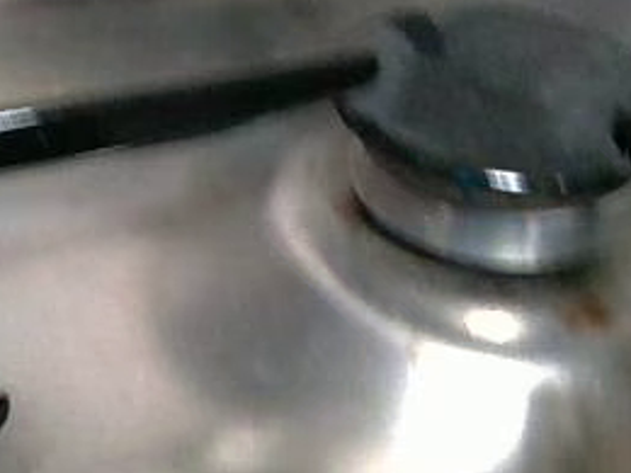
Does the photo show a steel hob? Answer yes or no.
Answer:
Yes
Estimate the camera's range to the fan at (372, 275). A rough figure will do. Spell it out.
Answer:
Fan not found
